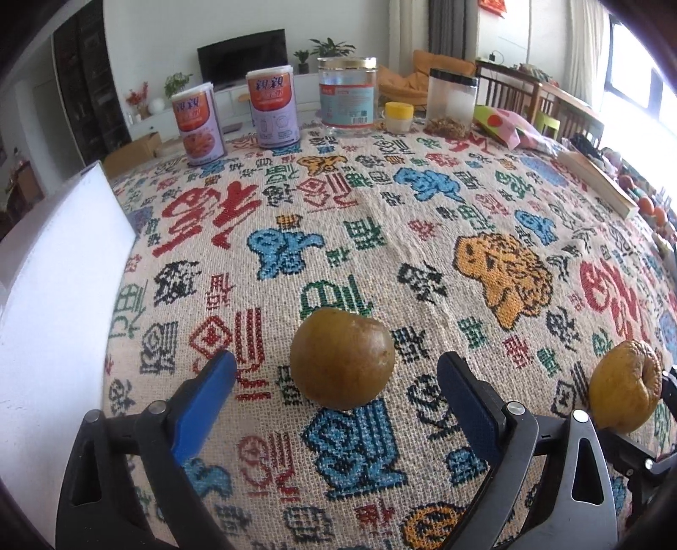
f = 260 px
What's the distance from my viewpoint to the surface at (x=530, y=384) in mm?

119

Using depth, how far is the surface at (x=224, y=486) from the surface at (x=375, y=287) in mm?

154

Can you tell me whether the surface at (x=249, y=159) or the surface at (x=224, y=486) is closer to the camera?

surface at (x=224, y=486)

